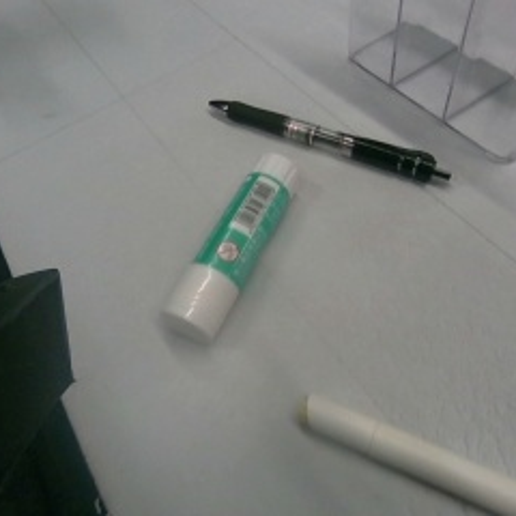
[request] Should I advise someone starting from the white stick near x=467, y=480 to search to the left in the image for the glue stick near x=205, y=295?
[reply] yes
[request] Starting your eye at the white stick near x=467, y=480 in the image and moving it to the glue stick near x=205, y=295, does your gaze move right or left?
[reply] left
